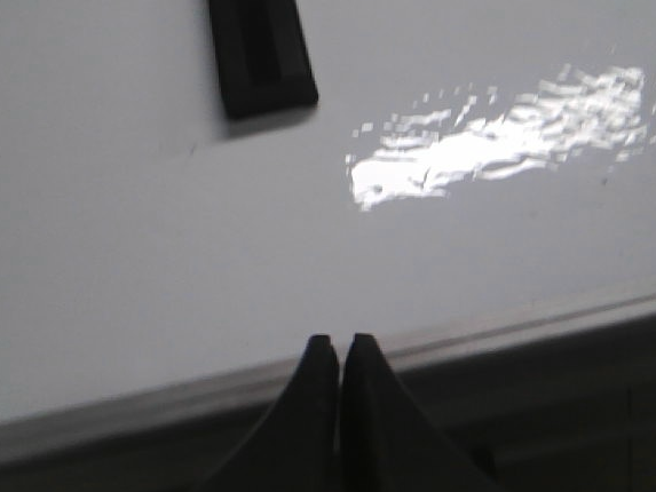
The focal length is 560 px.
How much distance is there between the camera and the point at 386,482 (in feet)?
0.22

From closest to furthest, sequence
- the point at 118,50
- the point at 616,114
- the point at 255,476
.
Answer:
the point at 255,476, the point at 616,114, the point at 118,50

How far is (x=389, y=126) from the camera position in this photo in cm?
30.9

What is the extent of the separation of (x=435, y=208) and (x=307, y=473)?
233mm

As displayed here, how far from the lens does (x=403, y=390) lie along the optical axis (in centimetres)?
9.0

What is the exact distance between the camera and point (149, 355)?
0.914 ft

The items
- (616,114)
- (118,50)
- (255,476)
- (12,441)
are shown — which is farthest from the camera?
(118,50)

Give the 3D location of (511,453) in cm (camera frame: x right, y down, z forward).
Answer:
(11.4, 12.9, 35.9)

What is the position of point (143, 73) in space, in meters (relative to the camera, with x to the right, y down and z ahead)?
(-0.110, -0.103, 0.336)

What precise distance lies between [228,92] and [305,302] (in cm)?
12.0

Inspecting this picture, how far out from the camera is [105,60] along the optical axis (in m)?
0.34

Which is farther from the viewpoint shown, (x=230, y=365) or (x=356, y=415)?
(x=230, y=365)

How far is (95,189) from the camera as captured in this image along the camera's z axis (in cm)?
31.3

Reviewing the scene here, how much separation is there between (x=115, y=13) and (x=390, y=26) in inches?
6.86

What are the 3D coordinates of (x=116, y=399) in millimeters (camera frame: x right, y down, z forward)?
(-98, 71, 270)

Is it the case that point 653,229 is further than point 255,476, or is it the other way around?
point 653,229

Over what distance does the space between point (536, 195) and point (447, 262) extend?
5.9cm

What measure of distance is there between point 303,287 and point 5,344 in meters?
0.15

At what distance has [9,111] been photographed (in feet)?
1.10

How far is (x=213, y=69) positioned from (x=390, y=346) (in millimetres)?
193

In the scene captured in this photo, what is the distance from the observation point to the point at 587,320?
0.26 metres

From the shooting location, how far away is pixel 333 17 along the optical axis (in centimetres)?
34.0

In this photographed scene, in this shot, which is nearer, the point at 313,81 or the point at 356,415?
the point at 356,415
